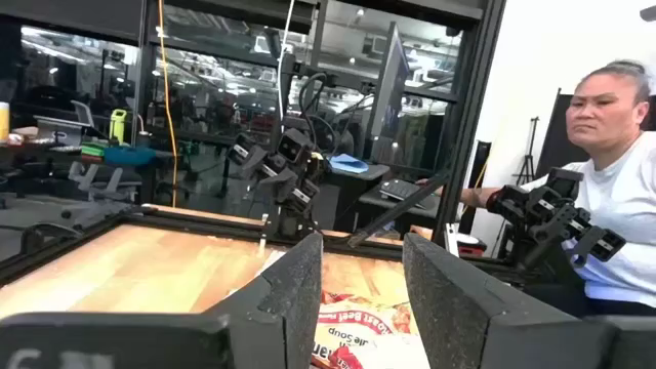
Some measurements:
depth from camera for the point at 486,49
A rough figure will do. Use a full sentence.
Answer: From the viewpoint of this photo, the point at 486,49 is 75 cm away.
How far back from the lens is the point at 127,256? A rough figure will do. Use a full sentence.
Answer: The camera sees the point at 127,256 at a depth of 58 cm.
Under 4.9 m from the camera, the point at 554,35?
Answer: yes
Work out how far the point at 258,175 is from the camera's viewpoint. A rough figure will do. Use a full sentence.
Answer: The camera is separated from the point at 258,175 by 61 cm.
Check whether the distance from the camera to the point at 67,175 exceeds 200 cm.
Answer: yes
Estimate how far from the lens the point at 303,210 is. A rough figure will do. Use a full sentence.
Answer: Relative to the camera, the point at 303,210 sits at a depth of 63 cm.
